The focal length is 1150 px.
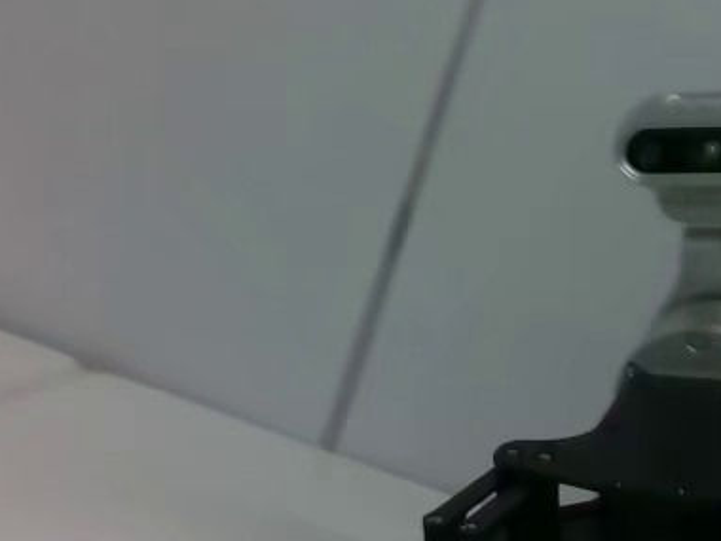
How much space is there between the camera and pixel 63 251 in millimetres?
943

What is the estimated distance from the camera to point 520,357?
32.83 inches

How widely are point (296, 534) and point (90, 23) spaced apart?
0.463m

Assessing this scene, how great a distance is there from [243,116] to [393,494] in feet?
0.990

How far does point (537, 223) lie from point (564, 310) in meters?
0.065

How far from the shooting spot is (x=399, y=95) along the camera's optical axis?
0.837 m

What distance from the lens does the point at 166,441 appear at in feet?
2.585

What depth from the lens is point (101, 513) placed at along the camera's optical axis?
0.645 meters

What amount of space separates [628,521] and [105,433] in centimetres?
50.4

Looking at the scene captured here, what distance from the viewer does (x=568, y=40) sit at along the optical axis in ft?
2.629

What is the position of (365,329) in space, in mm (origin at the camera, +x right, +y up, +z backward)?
(4, -44, -860)

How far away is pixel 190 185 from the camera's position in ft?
2.930

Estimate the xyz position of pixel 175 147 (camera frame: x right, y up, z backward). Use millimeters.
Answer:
(-143, 96, -896)

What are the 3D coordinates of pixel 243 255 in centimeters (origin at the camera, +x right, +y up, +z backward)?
(-8.9, 1.2, -88.3)

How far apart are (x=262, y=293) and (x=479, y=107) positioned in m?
0.216

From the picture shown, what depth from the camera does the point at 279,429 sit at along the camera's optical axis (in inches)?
34.68

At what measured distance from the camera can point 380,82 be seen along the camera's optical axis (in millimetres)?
840

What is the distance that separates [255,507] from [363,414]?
0.548ft
